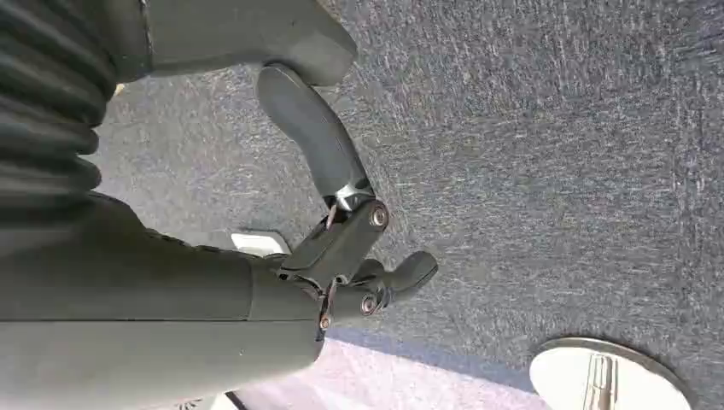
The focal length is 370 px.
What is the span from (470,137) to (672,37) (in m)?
0.327

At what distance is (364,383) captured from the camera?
6.077 ft

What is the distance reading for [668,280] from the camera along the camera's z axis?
0.717 meters

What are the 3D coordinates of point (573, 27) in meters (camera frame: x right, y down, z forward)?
(0.309, -0.264, 0.536)

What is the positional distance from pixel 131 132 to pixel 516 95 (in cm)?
133.4

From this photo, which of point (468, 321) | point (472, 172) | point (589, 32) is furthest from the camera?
point (468, 321)

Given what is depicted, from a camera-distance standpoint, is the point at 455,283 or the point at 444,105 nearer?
the point at 444,105

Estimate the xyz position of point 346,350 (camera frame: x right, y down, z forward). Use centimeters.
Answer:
(-7.5, 65.3, 168.4)

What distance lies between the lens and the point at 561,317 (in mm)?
913

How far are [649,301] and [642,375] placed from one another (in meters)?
0.228

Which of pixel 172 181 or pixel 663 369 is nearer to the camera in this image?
pixel 663 369

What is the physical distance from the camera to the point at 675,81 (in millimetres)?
527

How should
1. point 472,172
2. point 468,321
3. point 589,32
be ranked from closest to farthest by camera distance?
1. point 589,32
2. point 472,172
3. point 468,321

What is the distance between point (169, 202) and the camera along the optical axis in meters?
1.585

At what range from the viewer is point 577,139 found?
0.638 meters

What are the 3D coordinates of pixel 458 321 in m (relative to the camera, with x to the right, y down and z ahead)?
(0.294, 0.351, 1.134)

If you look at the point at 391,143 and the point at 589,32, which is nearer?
the point at 589,32

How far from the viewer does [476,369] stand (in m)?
1.261

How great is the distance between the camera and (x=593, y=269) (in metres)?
0.781

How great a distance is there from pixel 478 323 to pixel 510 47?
0.786 meters

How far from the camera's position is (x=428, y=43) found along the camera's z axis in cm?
64.3

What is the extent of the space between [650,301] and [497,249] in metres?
0.317

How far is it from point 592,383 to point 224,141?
4.024 ft
